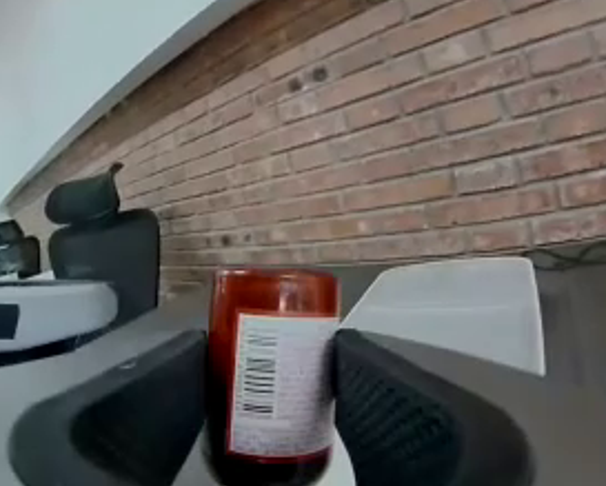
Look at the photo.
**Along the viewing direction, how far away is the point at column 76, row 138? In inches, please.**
That's 58.3 inches.

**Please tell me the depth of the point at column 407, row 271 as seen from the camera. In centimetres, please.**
It's 47.3 centimetres away.

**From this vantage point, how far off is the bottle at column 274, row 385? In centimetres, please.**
Estimated at 10.1 centimetres.

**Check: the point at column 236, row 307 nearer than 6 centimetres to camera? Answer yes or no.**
no

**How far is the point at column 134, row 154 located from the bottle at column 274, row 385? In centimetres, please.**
Roughly 135.6 centimetres in a straight line.

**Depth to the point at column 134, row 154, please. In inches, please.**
The point at column 134, row 154 sits about 47.8 inches away.

